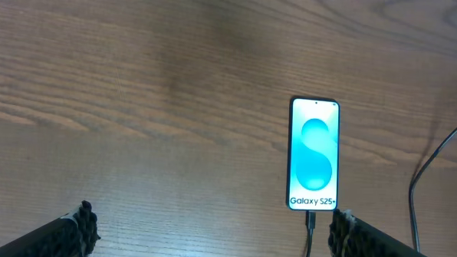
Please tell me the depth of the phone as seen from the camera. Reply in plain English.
Somewhere near 351 mm.
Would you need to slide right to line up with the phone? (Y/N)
Y
